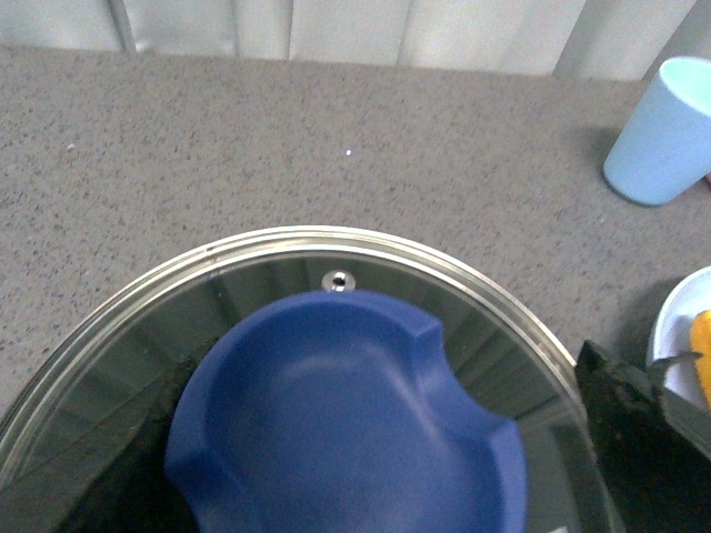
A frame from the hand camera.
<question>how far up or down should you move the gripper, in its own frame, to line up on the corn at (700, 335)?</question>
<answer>Down 3.3 in.</answer>
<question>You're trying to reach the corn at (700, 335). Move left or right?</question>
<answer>Right.</answer>
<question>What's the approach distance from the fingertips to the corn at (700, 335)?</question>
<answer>4.4 in.</answer>
